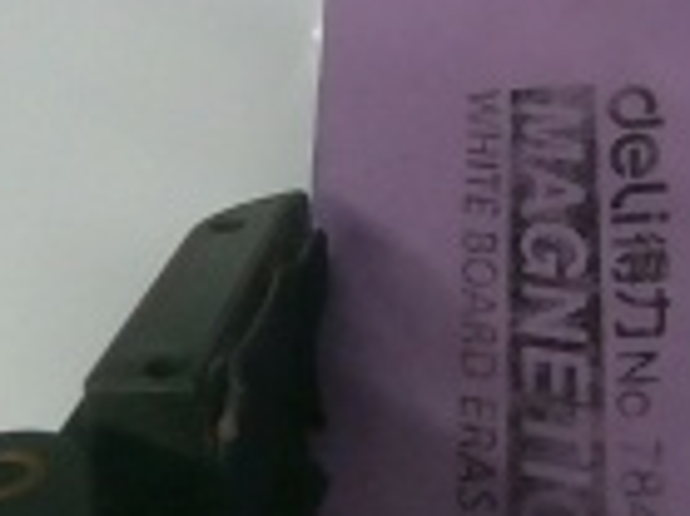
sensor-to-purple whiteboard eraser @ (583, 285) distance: 8 cm
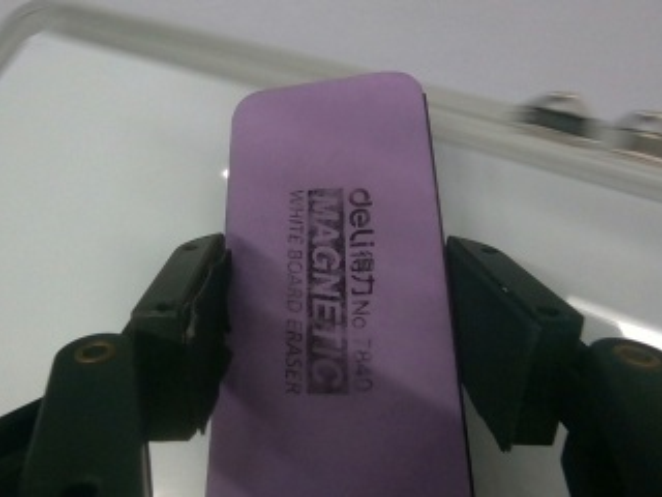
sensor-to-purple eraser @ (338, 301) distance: 8 cm
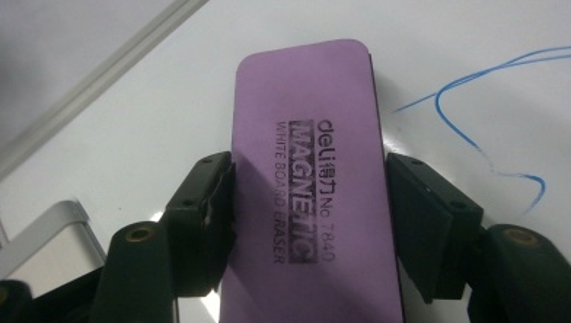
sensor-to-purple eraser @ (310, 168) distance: 9 cm
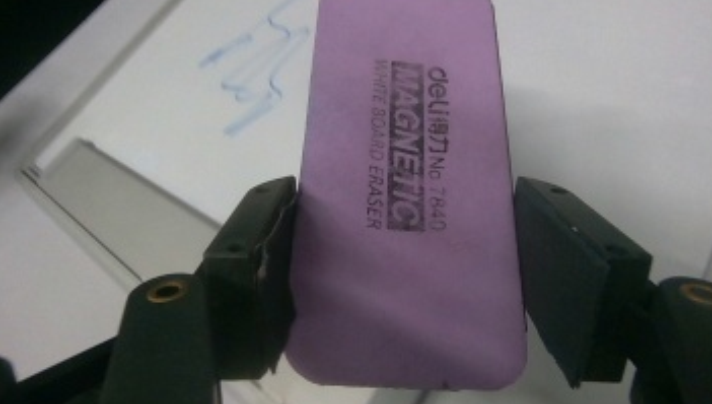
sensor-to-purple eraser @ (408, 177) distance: 10 cm
